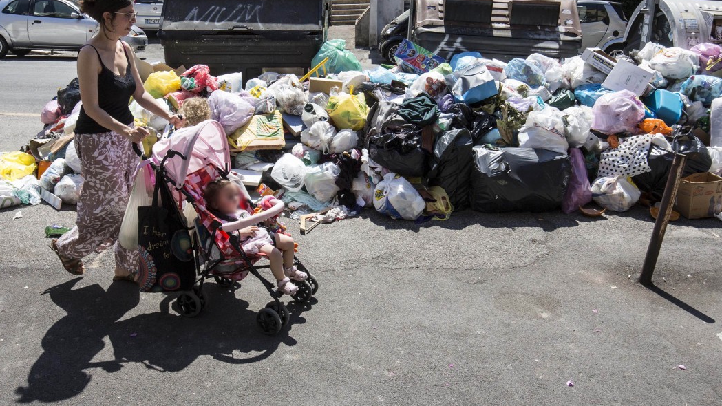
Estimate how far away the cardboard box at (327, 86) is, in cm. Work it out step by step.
Edges: (309, 83), (342, 88)
Physical size ≈ 36.0 cm
Size in the image = √((342 − 309)² + (88 − 83)²) = 33 px
Focal length ≈ 630 px
Distance = focal length × physical size / size in the image = 630 × 36.0 / 33 = 687.3 cm
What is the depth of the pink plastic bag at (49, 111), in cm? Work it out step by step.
Edges: (51, 99), (51, 124)
Physical size ≈ 26.9 cm
Size in the image = 124 − 99 = 25 px
Distance = focal length × physical size / size in the image = 630 × 26.9 / 25 = 677.9 cm
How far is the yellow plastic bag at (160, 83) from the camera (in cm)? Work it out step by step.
Edges: (143, 84), (180, 84)
Physical size ≈ 39.2 cm
Size in the image = 180 − 143 = 37 px
Distance = focal length × physical size / size in the image = 630 × 39.2 / 37 = 667.5 cm
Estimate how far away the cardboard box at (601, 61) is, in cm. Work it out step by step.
Edges: (584, 50), (612, 68)
Physical size ≈ 36.0 cm
Size in the image = √((612 − 584)² + (68 − 50)²) = 33 px
Distance = focal length × physical size / size in the image = 630 × 36.0 / 33 = 687.3 cm
